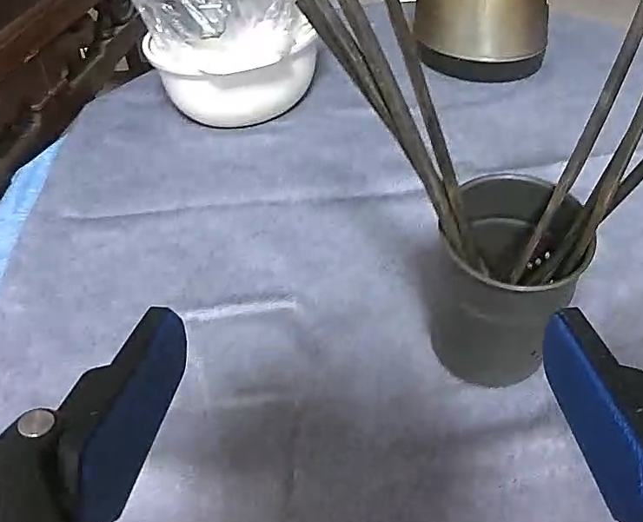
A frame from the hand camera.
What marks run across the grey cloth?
Creases and fold lines
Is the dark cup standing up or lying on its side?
The cup is standing upright.
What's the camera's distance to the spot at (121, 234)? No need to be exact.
roughly 418 millimetres
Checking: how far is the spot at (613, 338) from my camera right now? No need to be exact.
roughly 314 millimetres
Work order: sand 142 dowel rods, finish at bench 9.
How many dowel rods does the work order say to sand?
142 dowel rods
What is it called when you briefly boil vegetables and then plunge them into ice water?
Blanching
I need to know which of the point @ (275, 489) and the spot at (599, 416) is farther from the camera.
the point @ (275, 489)
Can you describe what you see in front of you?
A grey cloth-covered surface holds a dark cup with chopstick-like sticks in it, with a white bowl containing clear plastic and a metallic container behind, and two blue-and-black gripper fingers in the foreground.
